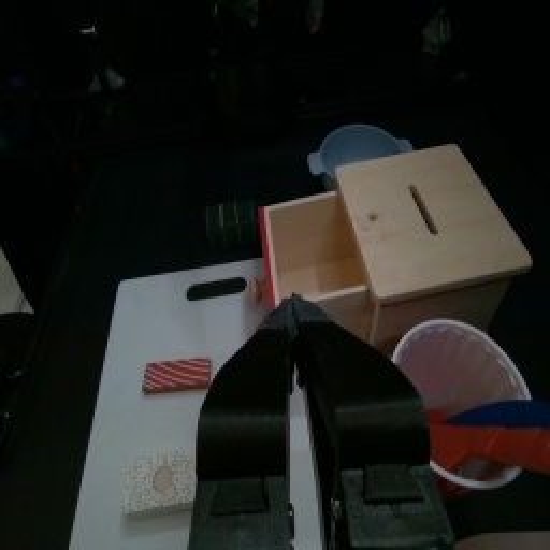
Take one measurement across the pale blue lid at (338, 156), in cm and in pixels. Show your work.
True size ≈ 13.3 cm
Edge pixels: (309, 171), (386, 133)
Size in the image = √((386 - 309)² + (171 - 133)²) = 86 px
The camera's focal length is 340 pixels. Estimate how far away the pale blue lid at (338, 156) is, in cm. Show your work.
Distance from the camera = focal length × true size / size in the image = 340 × 13.3 / 86 = 52.6 cm
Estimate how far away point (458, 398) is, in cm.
29.1
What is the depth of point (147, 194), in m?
0.58
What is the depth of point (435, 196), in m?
0.35
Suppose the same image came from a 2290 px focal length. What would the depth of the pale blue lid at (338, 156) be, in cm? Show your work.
Distance from the camera = focal length × true size / size in the image = 2290 × 13.3 / 86 = 354.2 cm
